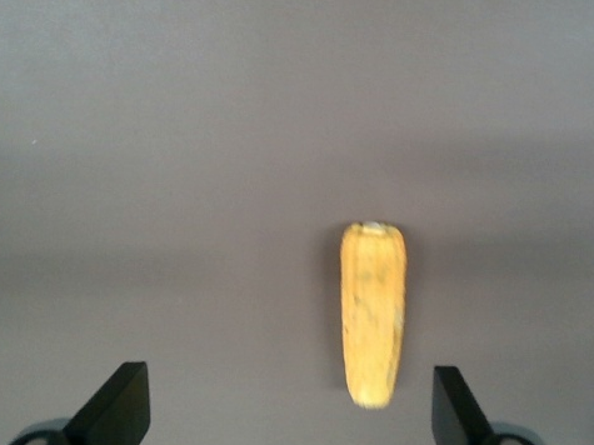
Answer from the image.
- Quick one: depth of pixel (33, 356) in inches? Leave out the unit.
= 17.6
- Pixel (310, 290) and pixel (163, 395): distance in inches? Leave out the unit.
= 6.7
- Please verify whether the lens is less than 8 inches from pixel (310, 290).
= no
- Roughly how far is pixel (33, 356) from pixel (577, 415) in the actual scene in inches? Leave out the unit.
= 19.6
- Report the depth value at pixel (276, 11). Report lengths in inches. Leave out the unit.
= 13.9
- Camera-to-pixel (375, 93) range in inches? Leave out the unit.
= 14.4
